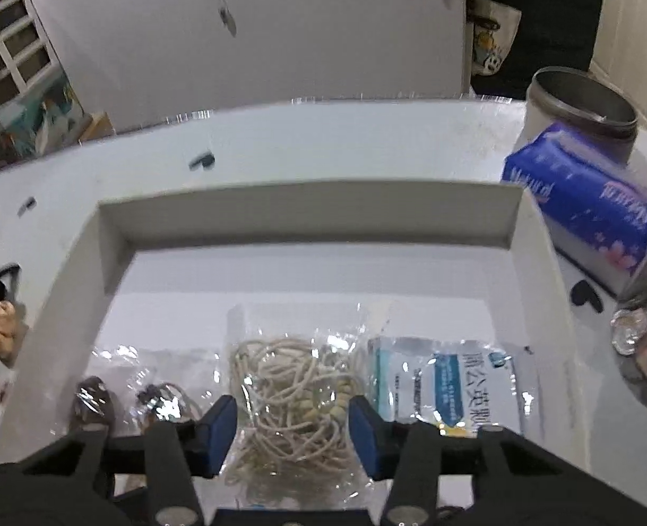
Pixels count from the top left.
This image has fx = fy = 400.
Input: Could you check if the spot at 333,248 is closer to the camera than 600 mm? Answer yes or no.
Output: Yes.
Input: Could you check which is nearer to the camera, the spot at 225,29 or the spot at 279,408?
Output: The spot at 279,408.
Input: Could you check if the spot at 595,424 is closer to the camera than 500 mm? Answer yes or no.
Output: Yes.
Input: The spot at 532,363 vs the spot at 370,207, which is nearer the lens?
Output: The spot at 532,363.
